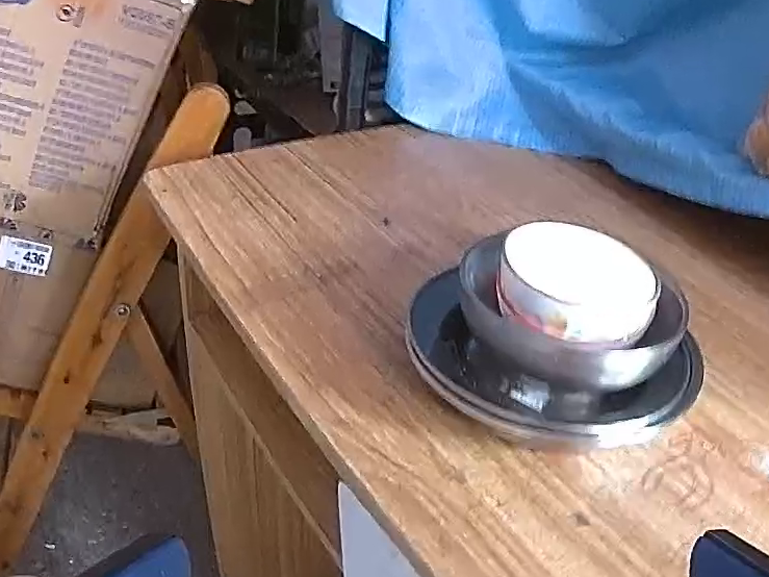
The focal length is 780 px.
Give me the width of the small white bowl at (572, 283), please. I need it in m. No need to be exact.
Approximately 0.08 m.
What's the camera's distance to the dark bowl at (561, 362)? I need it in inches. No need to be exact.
It's 15 in away.
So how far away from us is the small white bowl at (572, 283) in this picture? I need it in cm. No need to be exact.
About 38 cm.
